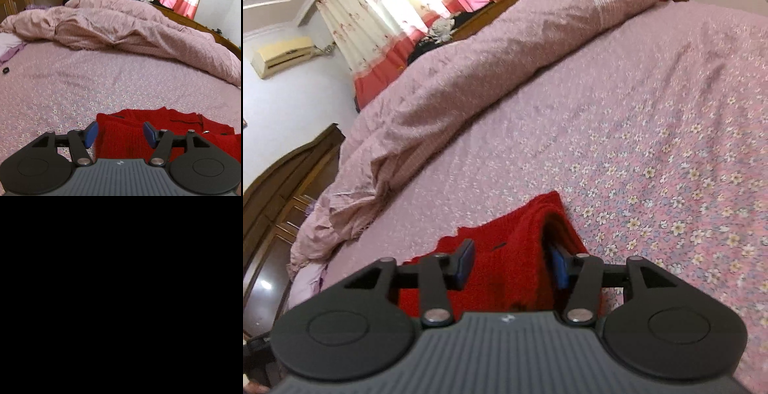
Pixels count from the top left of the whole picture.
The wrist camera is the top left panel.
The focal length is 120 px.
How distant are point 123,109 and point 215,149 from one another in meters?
0.244

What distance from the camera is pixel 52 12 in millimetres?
519

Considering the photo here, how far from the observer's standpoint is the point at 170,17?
179.0 cm

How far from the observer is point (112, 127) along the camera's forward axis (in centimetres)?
23.5

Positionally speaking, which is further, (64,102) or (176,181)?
(64,102)

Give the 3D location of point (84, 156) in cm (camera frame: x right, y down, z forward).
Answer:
(-2.1, 3.4, 6.5)

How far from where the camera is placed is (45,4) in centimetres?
92.9

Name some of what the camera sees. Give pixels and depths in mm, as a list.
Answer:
- red knit sweater [171, 123]: 302 mm
- rumpled pink duvet [121, 27]: 540 mm
- floral bed sheet [71, 94]: 323 mm

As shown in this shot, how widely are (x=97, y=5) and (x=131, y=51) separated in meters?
0.649

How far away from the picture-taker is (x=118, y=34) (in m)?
0.522

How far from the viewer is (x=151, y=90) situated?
1.347 ft

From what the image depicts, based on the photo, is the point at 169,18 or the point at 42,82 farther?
the point at 169,18

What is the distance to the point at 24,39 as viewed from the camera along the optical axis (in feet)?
1.656

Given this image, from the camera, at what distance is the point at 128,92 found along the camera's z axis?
1.229 feet

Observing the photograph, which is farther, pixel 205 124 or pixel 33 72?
pixel 33 72

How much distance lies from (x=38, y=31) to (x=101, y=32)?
351mm

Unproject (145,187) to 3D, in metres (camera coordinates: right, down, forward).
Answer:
(0.011, 0.039, 0.043)

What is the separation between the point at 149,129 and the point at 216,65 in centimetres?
74.9
